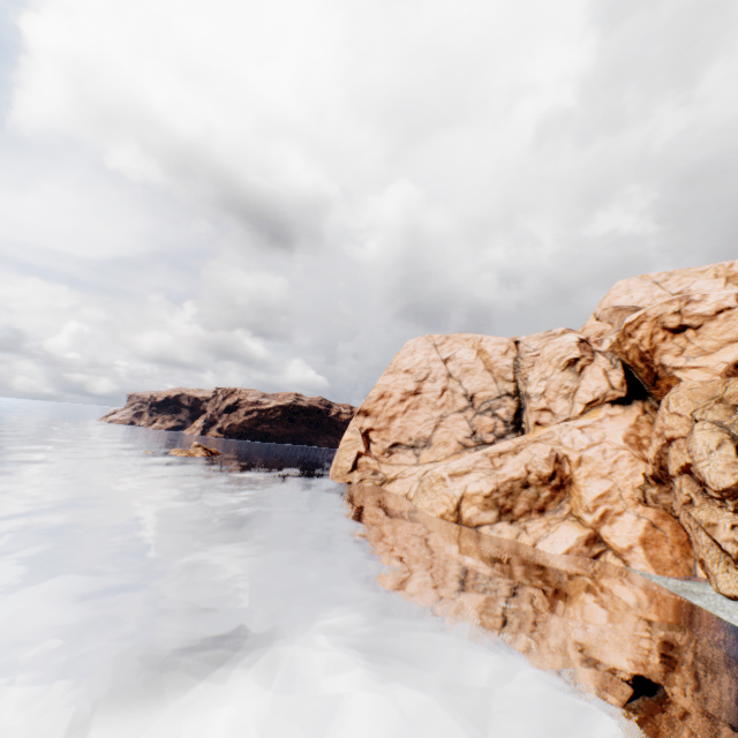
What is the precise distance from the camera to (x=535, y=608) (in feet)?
63.4

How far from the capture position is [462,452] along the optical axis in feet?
184

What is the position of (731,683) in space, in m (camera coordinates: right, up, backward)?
(14.28, -12.37, -14.53)

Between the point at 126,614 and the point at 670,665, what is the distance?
893 inches

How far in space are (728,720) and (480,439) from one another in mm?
45697

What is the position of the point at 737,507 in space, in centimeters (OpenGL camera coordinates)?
(2173, -820, -2177)

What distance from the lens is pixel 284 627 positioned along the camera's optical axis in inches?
603

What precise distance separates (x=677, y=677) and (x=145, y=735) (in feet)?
62.0

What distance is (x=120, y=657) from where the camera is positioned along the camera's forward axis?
41.5ft

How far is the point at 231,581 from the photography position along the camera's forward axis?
19.0m

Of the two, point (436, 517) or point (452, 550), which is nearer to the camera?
point (452, 550)

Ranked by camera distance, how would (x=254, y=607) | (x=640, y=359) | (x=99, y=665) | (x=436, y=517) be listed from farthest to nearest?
(x=640, y=359), (x=436, y=517), (x=254, y=607), (x=99, y=665)

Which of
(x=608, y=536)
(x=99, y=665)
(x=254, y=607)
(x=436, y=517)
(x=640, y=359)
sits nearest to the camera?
(x=99, y=665)

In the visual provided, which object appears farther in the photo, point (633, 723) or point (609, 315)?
point (609, 315)

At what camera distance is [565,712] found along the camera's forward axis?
12156 mm

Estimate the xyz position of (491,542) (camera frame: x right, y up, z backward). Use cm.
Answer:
(1010, -1427, -3034)

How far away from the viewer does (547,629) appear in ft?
56.9

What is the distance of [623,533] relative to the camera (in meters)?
29.0

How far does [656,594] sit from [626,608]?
14.0 ft

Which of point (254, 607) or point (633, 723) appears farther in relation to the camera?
point (254, 607)

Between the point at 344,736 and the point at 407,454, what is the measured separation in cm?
5106

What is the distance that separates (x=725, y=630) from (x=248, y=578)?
24854 millimetres

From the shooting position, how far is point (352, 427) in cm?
6431
